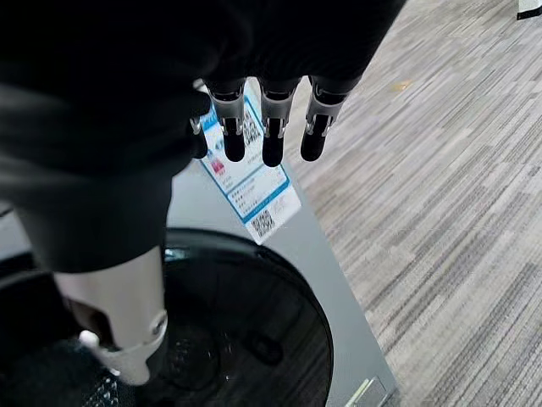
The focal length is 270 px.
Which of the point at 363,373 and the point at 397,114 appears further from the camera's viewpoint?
the point at 397,114

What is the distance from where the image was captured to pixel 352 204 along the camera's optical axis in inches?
42.13

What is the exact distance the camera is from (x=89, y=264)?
0.216 ft

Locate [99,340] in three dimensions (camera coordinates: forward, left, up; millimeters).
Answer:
(75, 44, -35)

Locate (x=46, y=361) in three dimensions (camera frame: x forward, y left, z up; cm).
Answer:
(19.3, 15.4, -10.6)

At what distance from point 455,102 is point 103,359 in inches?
64.13

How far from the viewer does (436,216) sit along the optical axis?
0.833 metres

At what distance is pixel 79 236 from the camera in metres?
0.063

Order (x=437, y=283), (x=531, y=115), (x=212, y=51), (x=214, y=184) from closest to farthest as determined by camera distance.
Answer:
(x=212, y=51), (x=214, y=184), (x=437, y=283), (x=531, y=115)

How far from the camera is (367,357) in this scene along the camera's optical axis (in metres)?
0.446

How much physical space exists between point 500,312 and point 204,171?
0.698m

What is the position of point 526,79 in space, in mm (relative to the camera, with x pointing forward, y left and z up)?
(1105, -1145, 581)

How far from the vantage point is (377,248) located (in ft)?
2.796

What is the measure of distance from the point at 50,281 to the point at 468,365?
702mm

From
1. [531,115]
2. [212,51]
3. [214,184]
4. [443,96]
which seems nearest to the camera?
[212,51]

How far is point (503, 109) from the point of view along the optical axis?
104.8cm

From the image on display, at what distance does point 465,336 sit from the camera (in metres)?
0.563

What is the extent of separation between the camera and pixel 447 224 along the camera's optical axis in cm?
79.1

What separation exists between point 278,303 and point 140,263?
0.219m

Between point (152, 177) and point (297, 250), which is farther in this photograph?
point (297, 250)

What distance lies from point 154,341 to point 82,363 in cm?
17.7

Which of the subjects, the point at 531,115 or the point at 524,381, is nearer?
the point at 524,381

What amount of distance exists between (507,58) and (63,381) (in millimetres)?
1994
